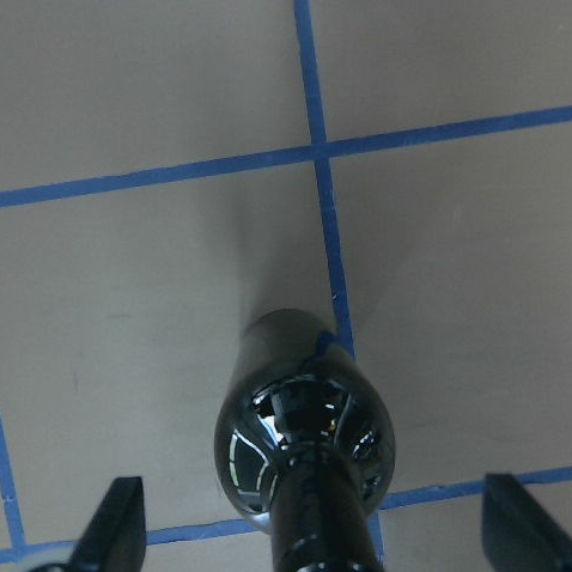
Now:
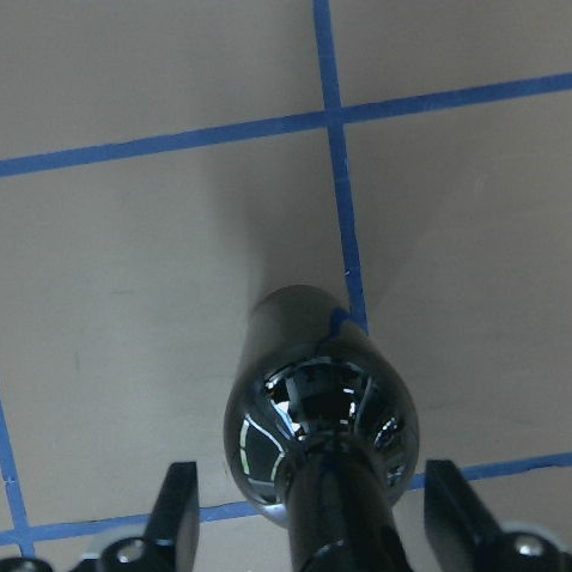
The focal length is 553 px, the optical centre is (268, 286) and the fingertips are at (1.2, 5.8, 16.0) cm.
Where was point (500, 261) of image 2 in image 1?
[480, 286]
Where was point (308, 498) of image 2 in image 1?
[288, 504]
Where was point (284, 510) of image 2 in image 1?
[268, 517]
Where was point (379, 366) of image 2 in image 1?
[359, 384]
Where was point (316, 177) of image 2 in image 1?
[304, 207]
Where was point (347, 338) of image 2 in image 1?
[331, 358]
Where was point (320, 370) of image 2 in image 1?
[303, 387]
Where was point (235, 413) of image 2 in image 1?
[224, 428]
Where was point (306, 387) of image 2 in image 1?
[290, 402]
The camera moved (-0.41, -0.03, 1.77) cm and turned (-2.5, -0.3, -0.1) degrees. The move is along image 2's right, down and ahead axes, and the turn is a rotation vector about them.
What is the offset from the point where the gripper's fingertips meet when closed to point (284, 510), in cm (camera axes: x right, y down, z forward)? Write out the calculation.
In image 1: (268, 517)
Lens distortion: small
With the camera's turn undone = (268, 517) rotated by (2.5, 0.3, 0.1) degrees = (270, 489)
Disparity in y = 489 − 510 = -21 px
Pixels from centre = 489 − 286 = 203 px
Depth = (focal length × move down − pixels from centre × move ahead) ÷ disparity = (553 × (-0.03) − 203 × 1.77) ÷ (-21) = (-16.59 − 359.31) ÷ (-21) = -375.9 ÷ (-21) = 17.9 cm
Right of the camera = (x − centre x) × depth ÷ focal length = (284 − 268) × 17.9 ÷ 553 = 0.5 cm
Down from the camera = (y − centre y) × depth ÷ focal length = (510 − 286) × 17.9 ÷ 553 = 7.3 cm
From the fingertips = (right, down, depth) − fingertips = (0.5, 7.3, 17.9) − (1.2, 5.8, 16.0) = (-0.7, 1.5, 1.9) cm
Is that point where the fingertips would close? no
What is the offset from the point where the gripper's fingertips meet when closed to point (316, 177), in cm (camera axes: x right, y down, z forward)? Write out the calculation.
In image 1: (304, 207)
Lens distortion: small
With the camera's turn undone = (304, 207) rotated by (2.5, 0.3, 0.1) degrees = (307, 182)
Disparity in x = 307 − 316 = -9 px, too small to triangulate
Estimated depth ≈ 33.6 cm
Right of the camera = (x − centre x) × depth ÷ focal length = (316 − 268) × 33.6 ÷ 553 = 2.9 cm
Down from the camera = (y − centre y) × depth ÷ focal length = (177 − 286) × 33.6 ÷ 553 = -6.6 cm
From the fingertips = (right, down, depth) − fingertips = (2.9, -6.6, 33.6) − (1.2, 5.8, 16.0) = (1.7, -12.4, 17.6) cm
Is that point where the fingertips would close? no
